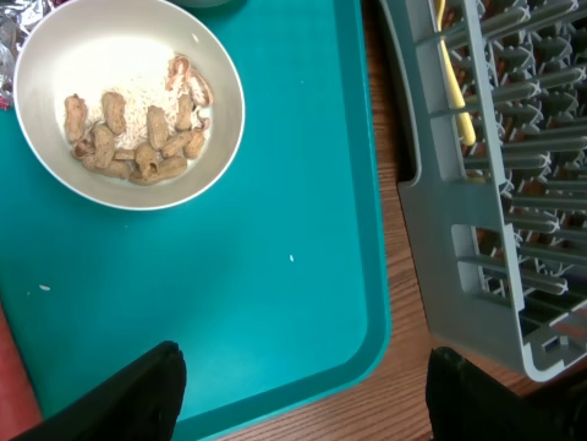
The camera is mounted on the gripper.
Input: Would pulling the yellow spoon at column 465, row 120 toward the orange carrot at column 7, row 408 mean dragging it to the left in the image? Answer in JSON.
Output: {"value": "yes"}
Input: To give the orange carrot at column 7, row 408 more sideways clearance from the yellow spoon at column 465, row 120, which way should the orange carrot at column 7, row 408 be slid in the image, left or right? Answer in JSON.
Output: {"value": "left"}
